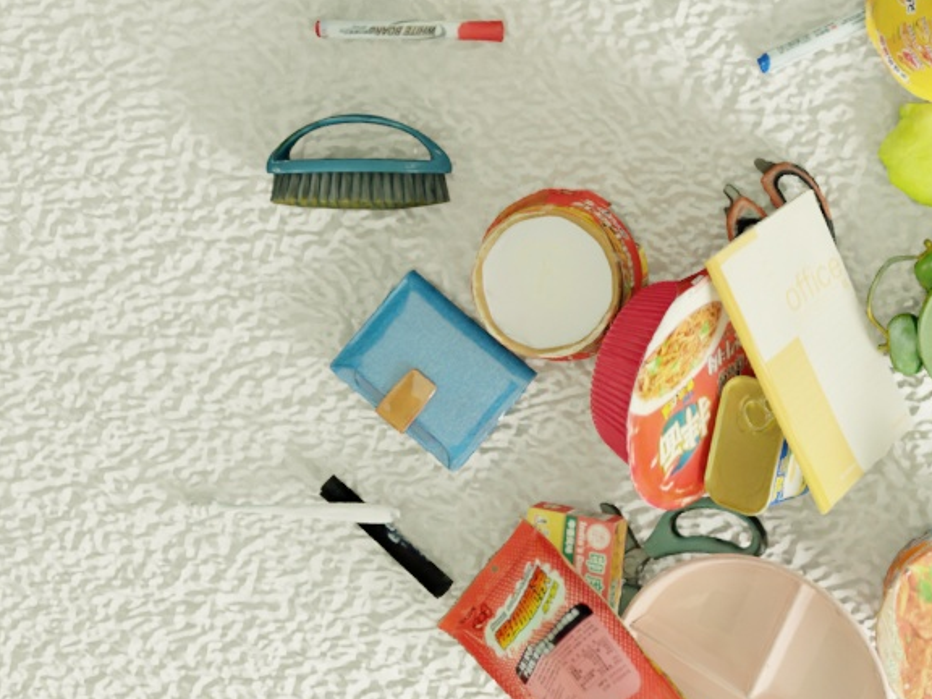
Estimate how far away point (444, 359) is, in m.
1.15
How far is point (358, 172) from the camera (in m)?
1.11
